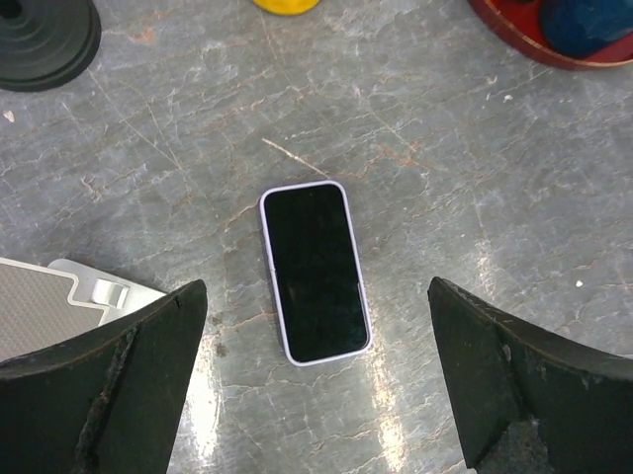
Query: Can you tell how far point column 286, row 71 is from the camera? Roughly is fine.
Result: 35 cm
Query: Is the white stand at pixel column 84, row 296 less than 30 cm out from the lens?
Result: Yes
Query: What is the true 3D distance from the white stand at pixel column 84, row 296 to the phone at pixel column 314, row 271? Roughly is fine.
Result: 17 cm
